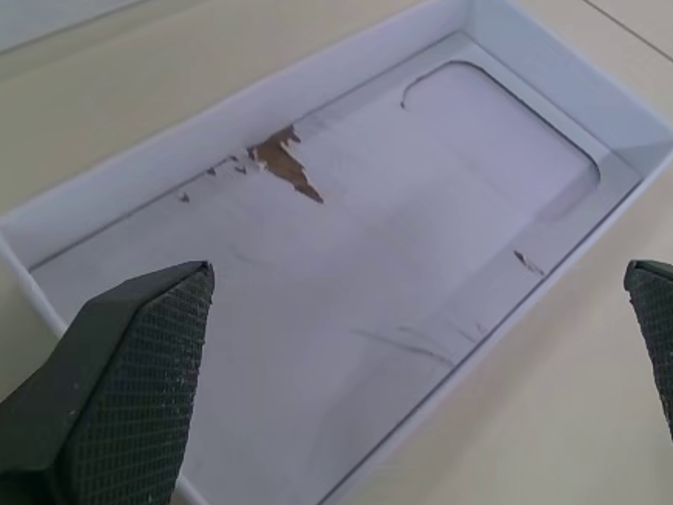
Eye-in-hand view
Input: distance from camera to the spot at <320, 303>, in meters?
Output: 0.184
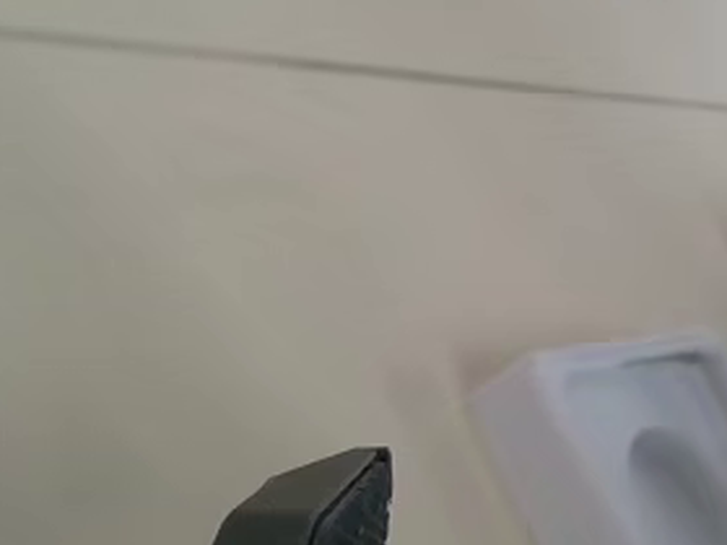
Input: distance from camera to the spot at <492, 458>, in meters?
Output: 0.241
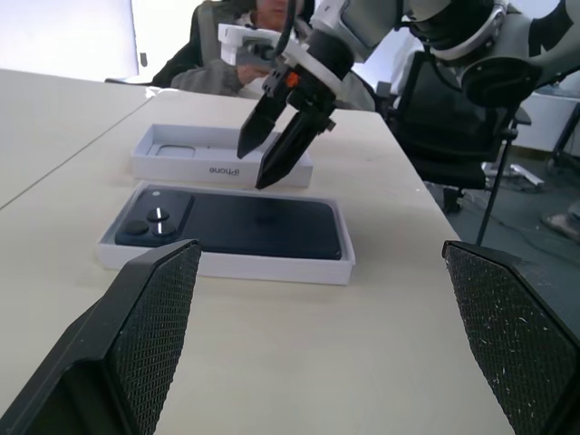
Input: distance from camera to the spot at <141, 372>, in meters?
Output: 0.066
